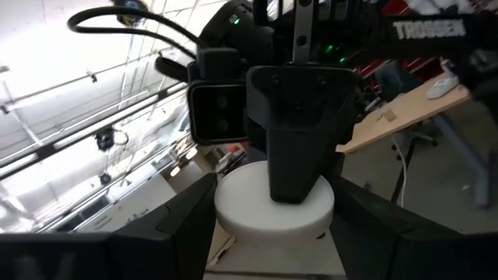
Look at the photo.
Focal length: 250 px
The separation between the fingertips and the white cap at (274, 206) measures 2 centimeters.
